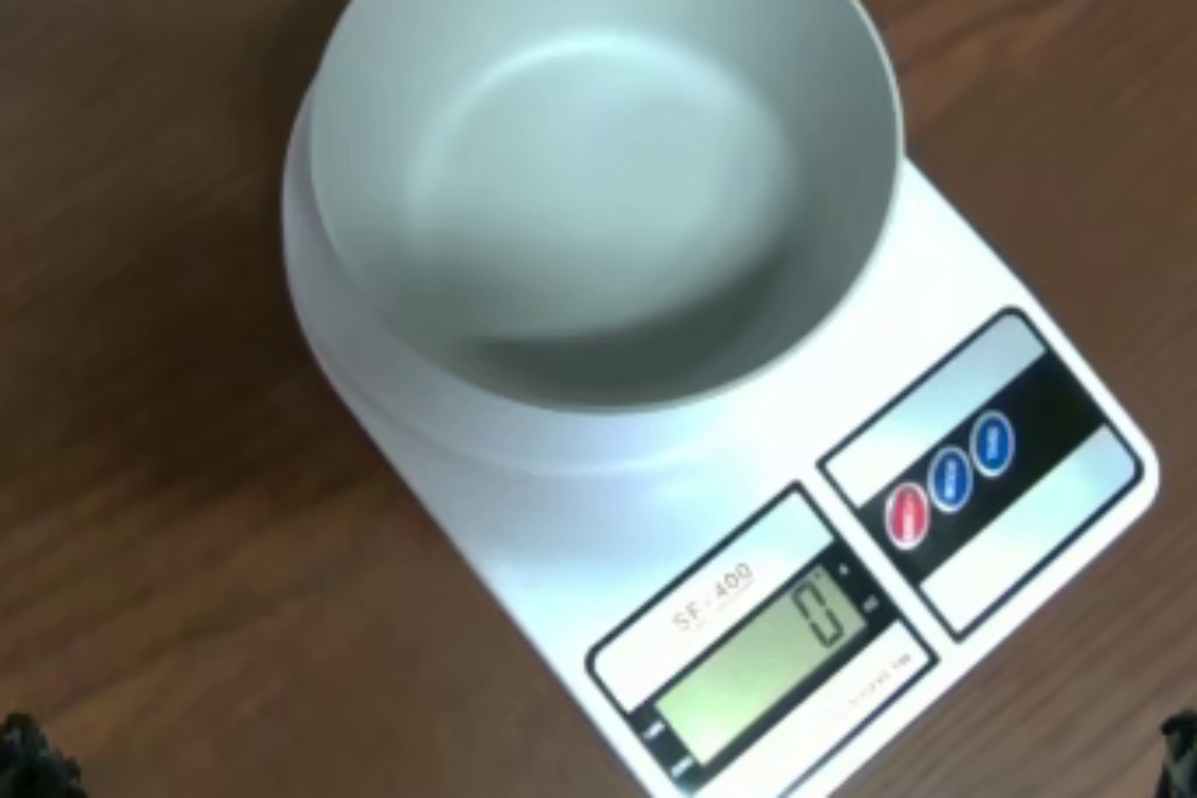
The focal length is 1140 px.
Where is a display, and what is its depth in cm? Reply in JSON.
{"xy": [806, 621], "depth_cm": 27.1}
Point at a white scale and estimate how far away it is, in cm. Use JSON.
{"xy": [768, 551], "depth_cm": 27.3}
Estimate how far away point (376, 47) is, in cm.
24.3
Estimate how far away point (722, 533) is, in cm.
27.2
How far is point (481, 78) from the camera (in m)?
0.272
